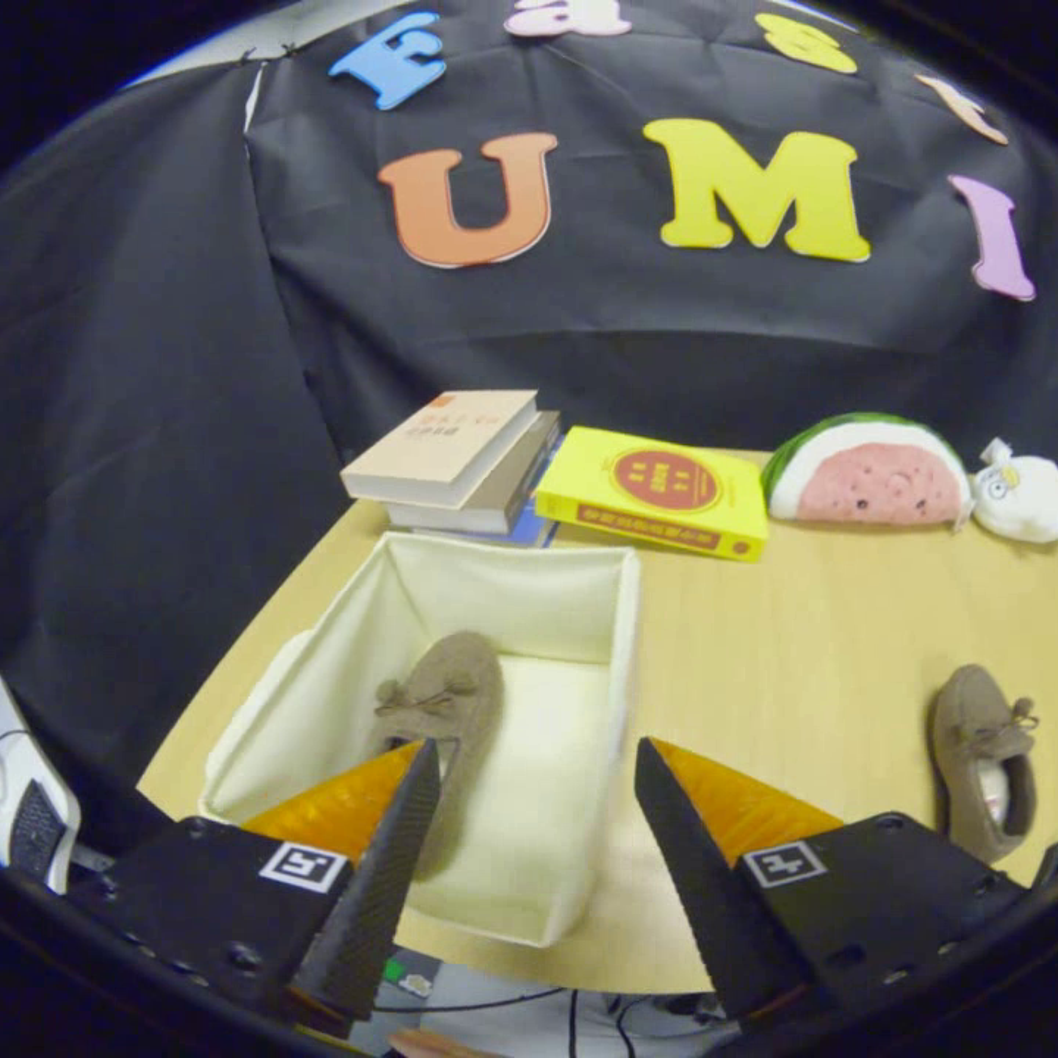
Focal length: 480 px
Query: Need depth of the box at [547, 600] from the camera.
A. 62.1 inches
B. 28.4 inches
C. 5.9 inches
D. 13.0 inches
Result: D
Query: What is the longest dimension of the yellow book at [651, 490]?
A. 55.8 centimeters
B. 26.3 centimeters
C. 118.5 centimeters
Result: B
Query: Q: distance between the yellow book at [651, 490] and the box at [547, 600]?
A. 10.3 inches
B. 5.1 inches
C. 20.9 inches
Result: A
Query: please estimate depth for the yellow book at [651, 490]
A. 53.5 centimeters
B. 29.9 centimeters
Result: A
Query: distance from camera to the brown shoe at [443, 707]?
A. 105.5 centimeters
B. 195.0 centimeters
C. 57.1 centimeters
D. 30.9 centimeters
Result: D
